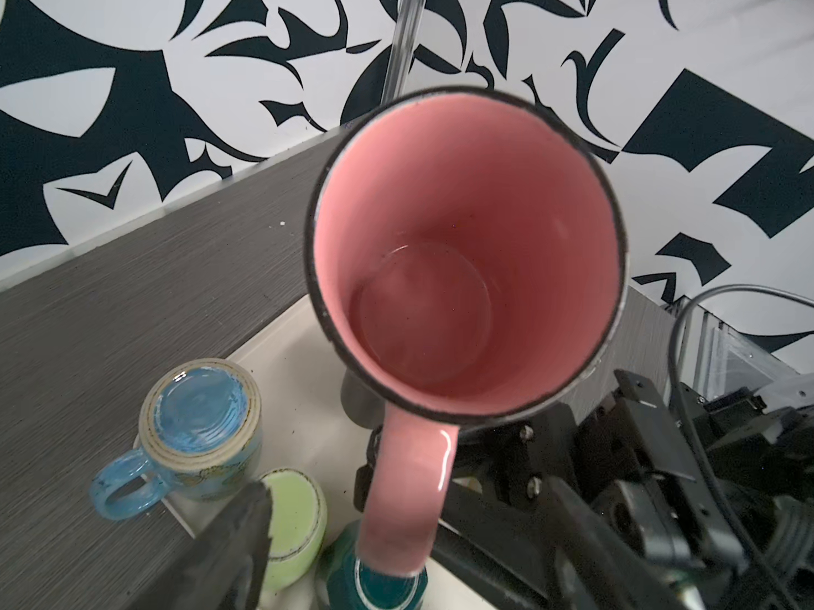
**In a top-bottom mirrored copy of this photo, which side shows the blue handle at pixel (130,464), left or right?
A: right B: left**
B

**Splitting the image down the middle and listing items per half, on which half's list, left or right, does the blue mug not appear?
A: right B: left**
A

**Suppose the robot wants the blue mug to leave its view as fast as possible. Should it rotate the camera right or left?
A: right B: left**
A

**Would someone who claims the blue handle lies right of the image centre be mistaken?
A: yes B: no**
A

